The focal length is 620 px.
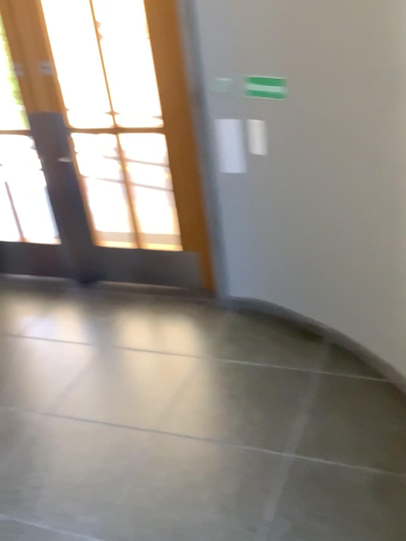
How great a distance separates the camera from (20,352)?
4118 mm

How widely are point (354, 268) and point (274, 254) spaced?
2.23ft

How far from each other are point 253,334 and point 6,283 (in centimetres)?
221

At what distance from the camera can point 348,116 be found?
9.98 feet

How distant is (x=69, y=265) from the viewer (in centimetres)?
492

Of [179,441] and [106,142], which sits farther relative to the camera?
[106,142]

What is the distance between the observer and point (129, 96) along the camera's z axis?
406cm

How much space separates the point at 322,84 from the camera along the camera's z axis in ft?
10.2

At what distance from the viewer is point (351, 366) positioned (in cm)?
355

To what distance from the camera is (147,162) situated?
426 cm

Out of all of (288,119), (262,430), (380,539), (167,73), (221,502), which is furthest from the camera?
(167,73)

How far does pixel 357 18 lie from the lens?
109 inches

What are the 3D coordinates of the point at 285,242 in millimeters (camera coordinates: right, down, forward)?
(513, -171, 3831)

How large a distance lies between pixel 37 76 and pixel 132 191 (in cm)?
98

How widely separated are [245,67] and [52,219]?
2038 millimetres

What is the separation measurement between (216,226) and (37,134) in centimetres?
147

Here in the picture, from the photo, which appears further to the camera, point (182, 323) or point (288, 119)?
point (182, 323)

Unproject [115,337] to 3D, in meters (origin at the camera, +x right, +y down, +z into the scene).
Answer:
(-0.58, 0.45, 4.13)

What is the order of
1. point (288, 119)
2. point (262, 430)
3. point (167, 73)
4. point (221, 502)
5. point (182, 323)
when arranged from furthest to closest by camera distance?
1. point (182, 323)
2. point (167, 73)
3. point (288, 119)
4. point (262, 430)
5. point (221, 502)

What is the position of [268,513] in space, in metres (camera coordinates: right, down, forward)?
(0.29, 1.07, 2.69)

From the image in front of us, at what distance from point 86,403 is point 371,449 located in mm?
1598

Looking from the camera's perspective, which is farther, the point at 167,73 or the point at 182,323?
the point at 182,323

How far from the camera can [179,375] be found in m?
3.68
